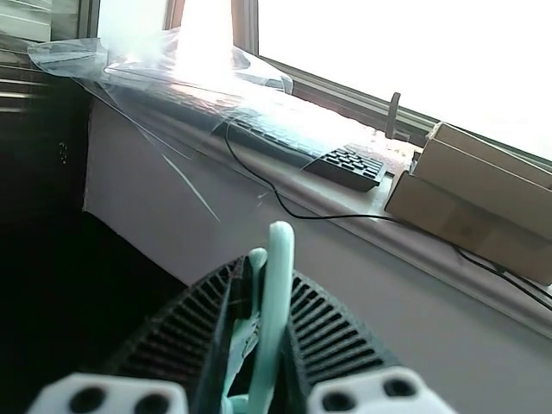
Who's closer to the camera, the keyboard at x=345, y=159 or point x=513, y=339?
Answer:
point x=513, y=339
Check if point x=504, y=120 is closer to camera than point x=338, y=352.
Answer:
no
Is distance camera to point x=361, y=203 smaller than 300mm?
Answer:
no
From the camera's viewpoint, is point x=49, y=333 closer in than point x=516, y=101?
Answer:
yes
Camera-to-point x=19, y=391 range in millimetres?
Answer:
468mm
